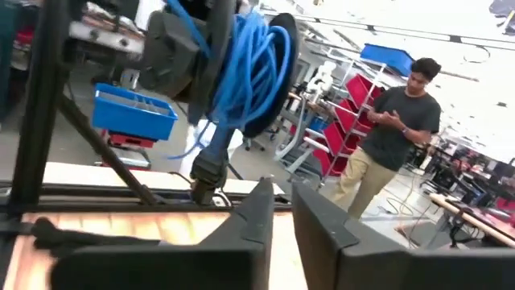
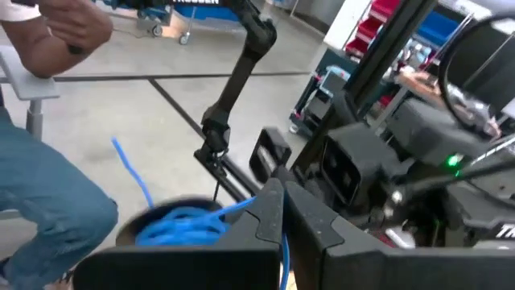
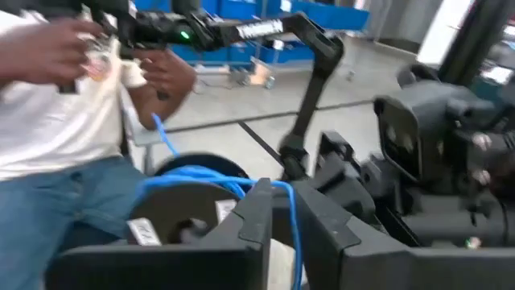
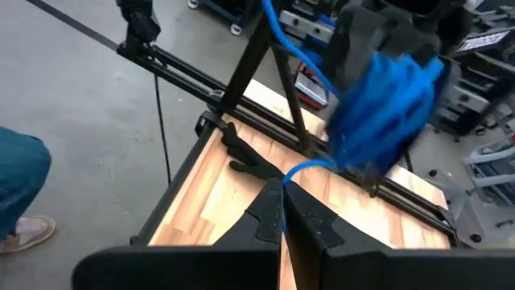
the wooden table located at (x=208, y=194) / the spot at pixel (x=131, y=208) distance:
80 cm
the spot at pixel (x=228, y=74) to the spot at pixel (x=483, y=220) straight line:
267 cm
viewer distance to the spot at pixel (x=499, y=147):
187 cm
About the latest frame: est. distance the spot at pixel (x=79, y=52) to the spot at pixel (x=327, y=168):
159 cm
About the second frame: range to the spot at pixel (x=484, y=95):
310 cm
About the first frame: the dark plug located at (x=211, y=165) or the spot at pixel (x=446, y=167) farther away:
the spot at pixel (x=446, y=167)
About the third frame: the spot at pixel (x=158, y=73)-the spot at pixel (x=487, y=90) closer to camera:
the spot at pixel (x=158, y=73)
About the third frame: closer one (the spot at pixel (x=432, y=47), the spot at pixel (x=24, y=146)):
the spot at pixel (x=24, y=146)
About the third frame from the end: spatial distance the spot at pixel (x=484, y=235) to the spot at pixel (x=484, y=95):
387 cm
